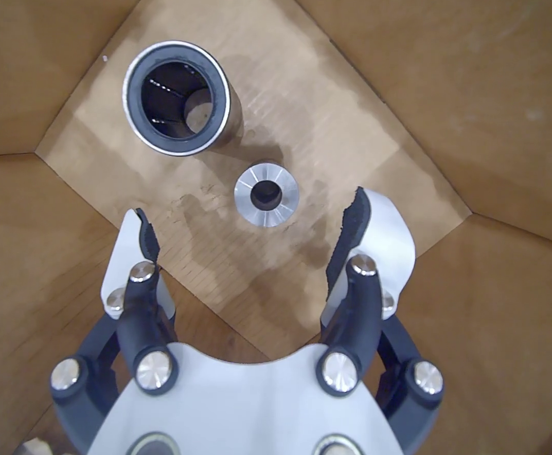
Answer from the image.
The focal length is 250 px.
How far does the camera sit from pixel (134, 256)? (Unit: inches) I'd estimate 3.5 in.
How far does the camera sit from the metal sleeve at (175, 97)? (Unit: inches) I'd estimate 5.5 in.
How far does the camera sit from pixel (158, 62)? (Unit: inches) I'd estimate 3.8 in.
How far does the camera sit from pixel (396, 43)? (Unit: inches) I'd estimate 4.4 in.
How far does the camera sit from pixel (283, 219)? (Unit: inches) I'd estimate 5.7 in.
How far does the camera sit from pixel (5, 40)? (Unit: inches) I'd estimate 3.6 in.
